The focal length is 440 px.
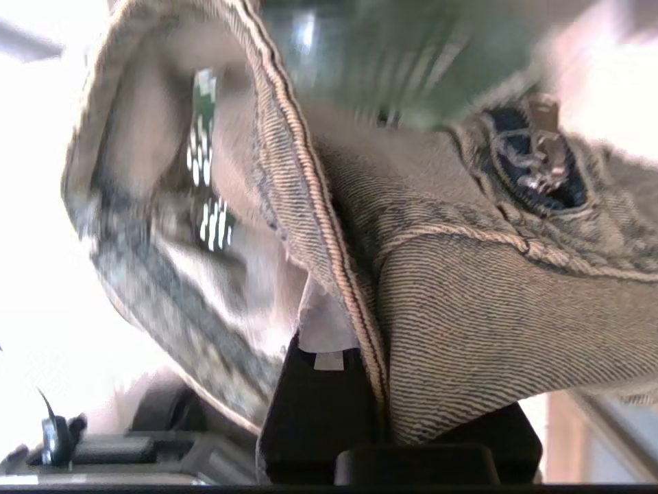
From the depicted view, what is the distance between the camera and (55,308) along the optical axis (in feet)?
2.398

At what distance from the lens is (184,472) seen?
51.7 cm

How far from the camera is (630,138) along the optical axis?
622mm

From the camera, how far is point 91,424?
744 millimetres

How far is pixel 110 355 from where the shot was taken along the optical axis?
0.731 meters

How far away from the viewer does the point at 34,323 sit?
0.736m

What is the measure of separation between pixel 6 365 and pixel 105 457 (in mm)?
344

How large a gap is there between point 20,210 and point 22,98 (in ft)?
0.572

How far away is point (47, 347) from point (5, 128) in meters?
0.356

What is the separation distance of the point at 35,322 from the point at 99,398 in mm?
163

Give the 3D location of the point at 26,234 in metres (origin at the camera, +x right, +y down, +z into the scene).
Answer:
(-0.487, -0.020, 0.722)

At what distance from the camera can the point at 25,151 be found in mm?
705

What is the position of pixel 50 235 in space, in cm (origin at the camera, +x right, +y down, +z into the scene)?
(-44.6, -1.8, 71.8)

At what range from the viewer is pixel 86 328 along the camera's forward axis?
73.0cm

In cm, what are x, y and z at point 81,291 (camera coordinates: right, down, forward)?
(-39.8, 7.2, 72.4)

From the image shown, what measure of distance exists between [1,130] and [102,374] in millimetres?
420

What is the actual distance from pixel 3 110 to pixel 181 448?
0.571m

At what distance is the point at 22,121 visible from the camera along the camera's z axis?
69.9 cm
